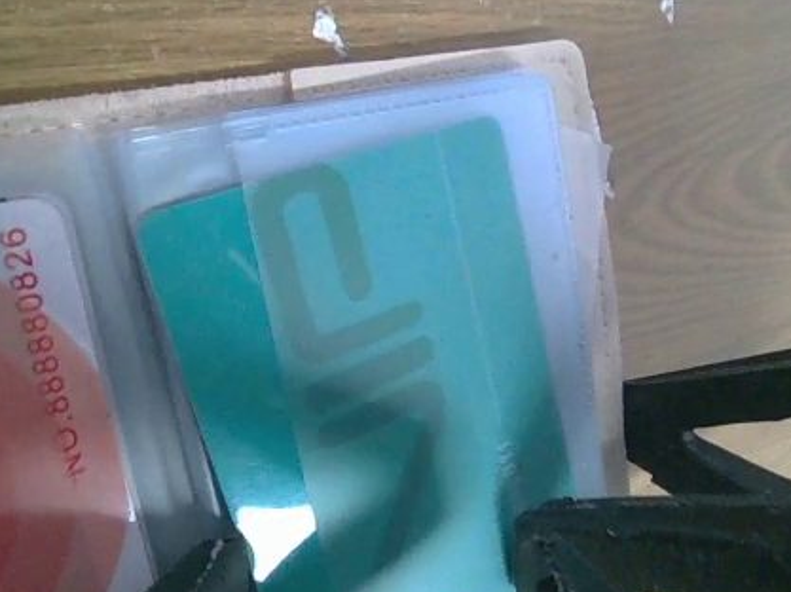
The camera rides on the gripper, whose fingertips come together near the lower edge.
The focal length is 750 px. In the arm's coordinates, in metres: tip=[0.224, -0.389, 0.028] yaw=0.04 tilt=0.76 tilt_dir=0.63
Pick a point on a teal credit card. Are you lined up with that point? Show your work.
Teal credit card: pixel (348, 306)
Going straight down, the gripper lands at: (344, 567)
Gap right in the image ~ 0.000 m
Gap up in the image ~ 0.036 m
Image right, in the arm's axes = (cos(yaw), sin(yaw)) = (cos(0.04), sin(0.04)) = (0.999, 0.040)
Image up, in the arm's axes = (-sin(yaw), cos(yaw)) = (-0.040, 0.999)
Move = gap right * image right + gap up * image up = 0.000 * (0.999, 0.040) + 0.036 * (-0.040, 0.999) = (-0.001, 0.036) m
Goal = tip + move = (0.224, -0.389) + (-0.001, 0.036) = (0.223, -0.353) m
Distance to move = sqrt((-0.001)**2 + 0.036**2) = 0.036 m
Lined up (within 0.02 m)? 0.036 >= 0.02, so no
